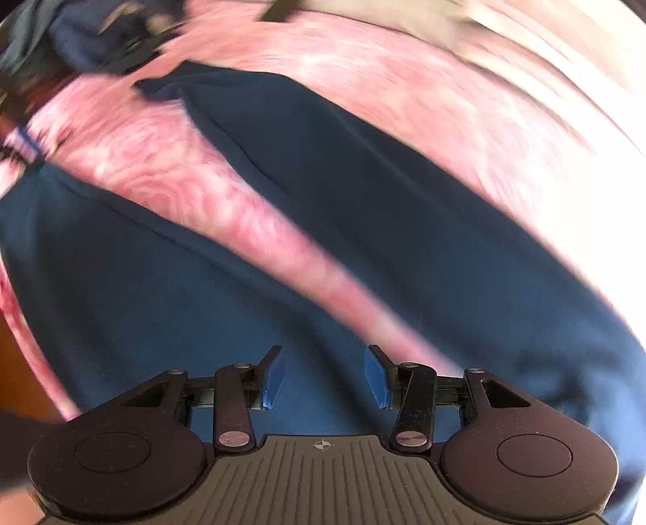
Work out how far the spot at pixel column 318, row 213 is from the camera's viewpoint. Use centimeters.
22.4
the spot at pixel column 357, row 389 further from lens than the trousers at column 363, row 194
Nope.
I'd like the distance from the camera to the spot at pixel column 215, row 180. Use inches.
9.1
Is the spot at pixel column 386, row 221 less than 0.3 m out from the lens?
Yep.
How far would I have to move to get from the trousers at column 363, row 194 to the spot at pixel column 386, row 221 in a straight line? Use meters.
0.030
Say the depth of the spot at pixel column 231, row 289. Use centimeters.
20.0
